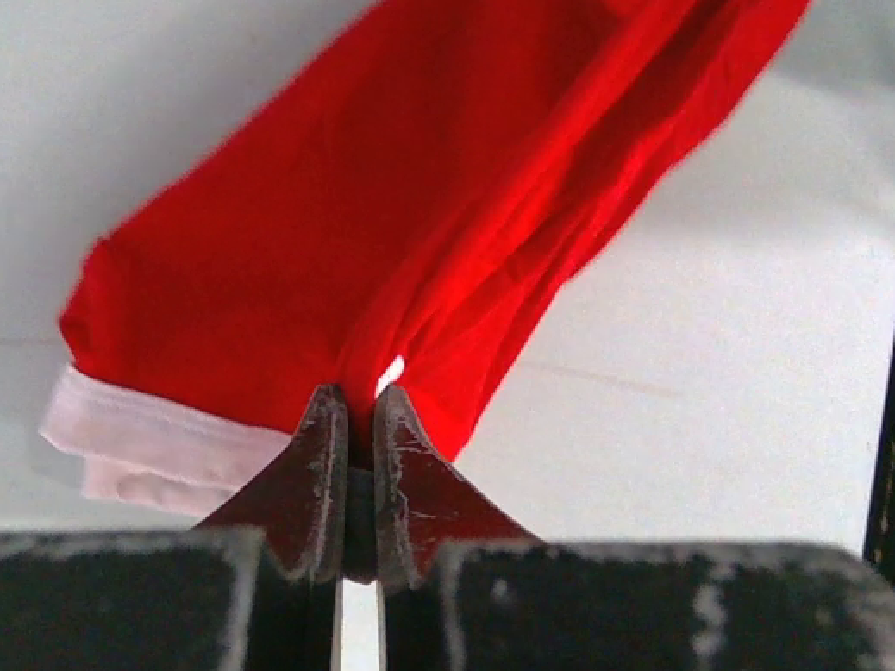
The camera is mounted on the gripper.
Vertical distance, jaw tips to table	0.08 meters
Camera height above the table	0.22 meters
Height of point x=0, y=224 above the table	0.00 meters
